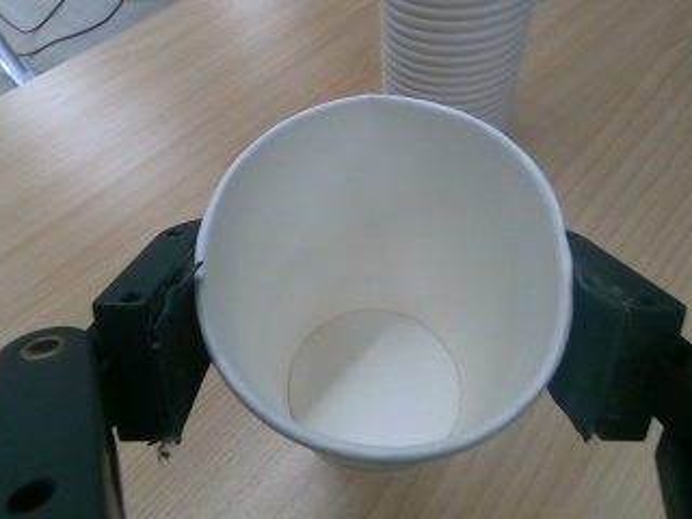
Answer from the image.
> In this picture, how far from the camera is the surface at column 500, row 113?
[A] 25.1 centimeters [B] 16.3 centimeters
A
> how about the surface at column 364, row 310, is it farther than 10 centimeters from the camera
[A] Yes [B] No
A
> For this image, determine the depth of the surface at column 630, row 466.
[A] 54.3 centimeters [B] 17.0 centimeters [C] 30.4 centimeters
B
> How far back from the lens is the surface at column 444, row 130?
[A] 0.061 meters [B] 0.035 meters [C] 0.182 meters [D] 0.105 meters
D
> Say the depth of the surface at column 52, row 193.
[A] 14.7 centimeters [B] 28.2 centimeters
B
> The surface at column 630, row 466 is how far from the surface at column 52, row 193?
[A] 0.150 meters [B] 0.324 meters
B
